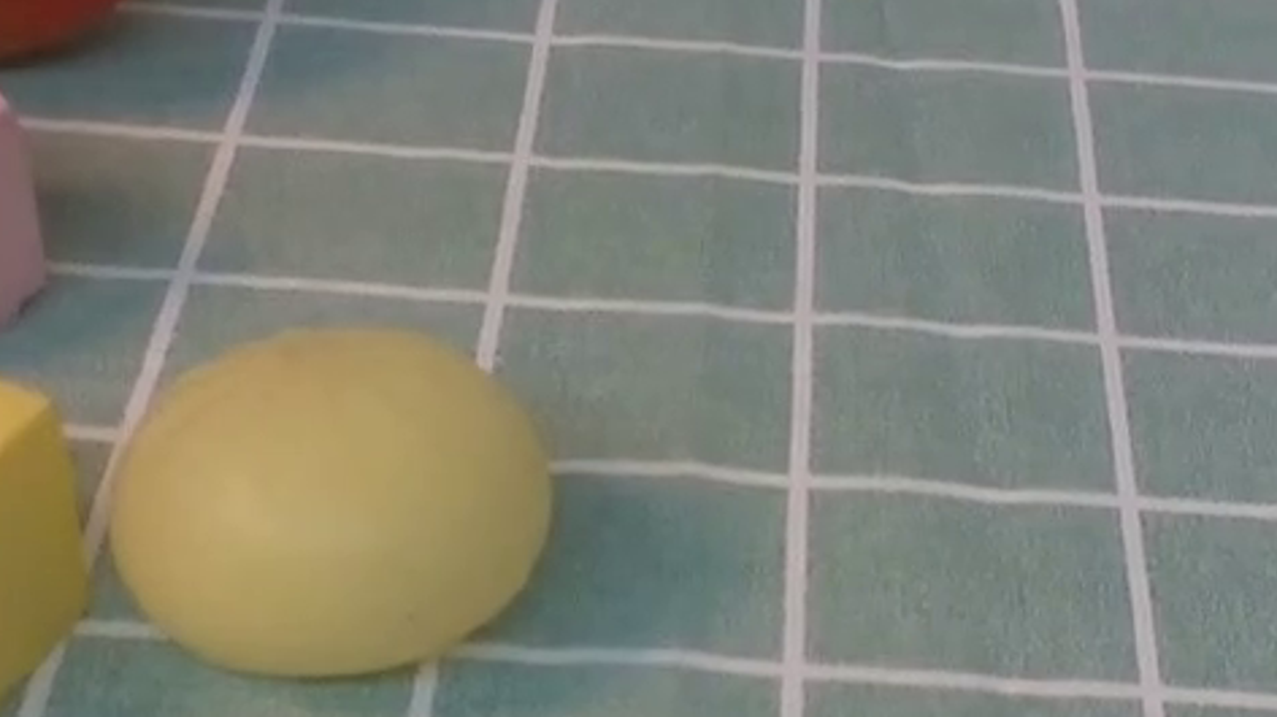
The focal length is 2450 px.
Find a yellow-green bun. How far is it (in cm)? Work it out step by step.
Pixel: (336, 491)
Edges: (109, 503), (550, 503)
Apparent size = 550 - 109 = 441 px
Actual size: about 5.6 cm
Depth = focal length * actual size / apparent size = 2450 * 5.6 / 441 = 31.1 cm
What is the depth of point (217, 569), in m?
0.303
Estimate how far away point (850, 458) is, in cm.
36.5
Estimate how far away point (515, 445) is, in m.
0.318
